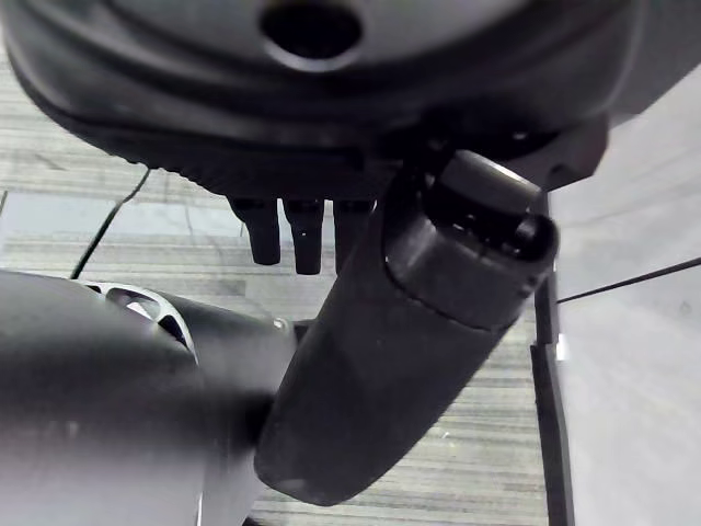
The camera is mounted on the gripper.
What is the true 3D distance from point (306, 153) to point (172, 139)?
roughly 24 millimetres

What is the true 3D distance from point (479, 395) to point (588, 146)?
roughly 606 millimetres

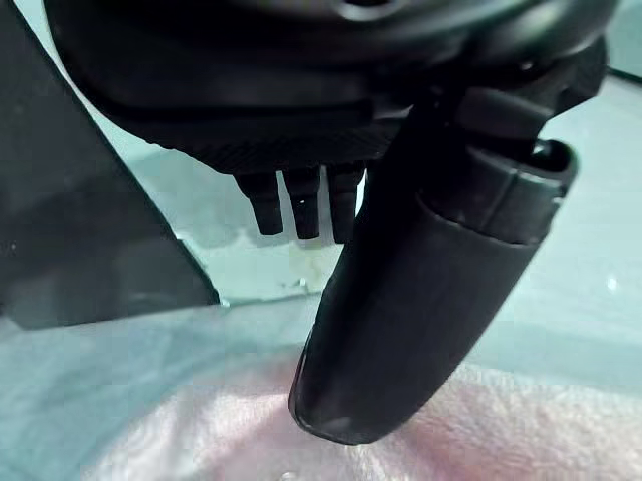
What is the true 3D distance from point (14, 71) to point (363, 209)?
roughly 119 millimetres

What is the true 3D distance from point (587, 48) to point (111, 130)?
roughly 160 millimetres

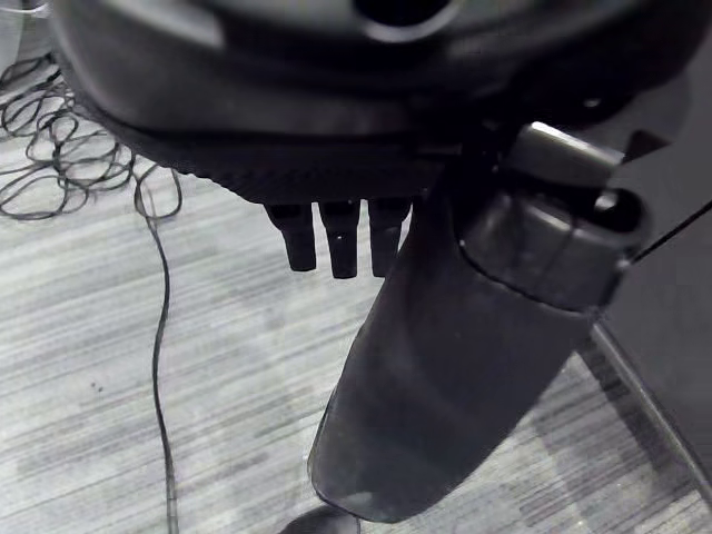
What is the true 3D distance from point (183, 458) to point (187, 293)?
roughly 297 millimetres

What is the true 3D distance from point (188, 355) to point (412, 395)?
roughly 641 millimetres

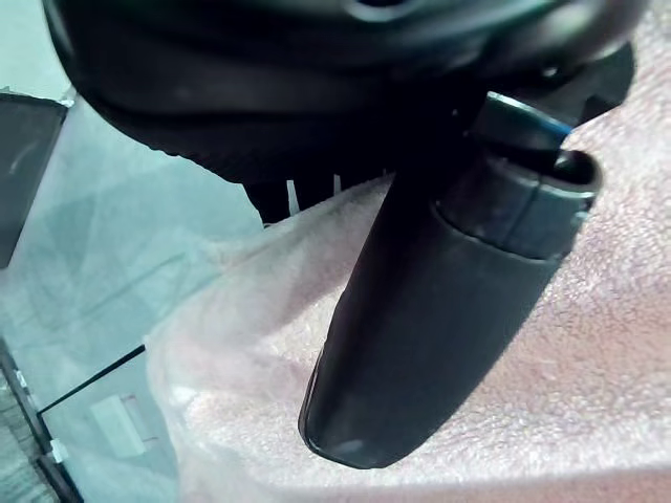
What is the true 3D distance from point (317, 409) to point (651, 461)?
roughly 91 millimetres

What is the true 3D distance from point (414, 391) to point (448, 312)?
roughly 23 millimetres

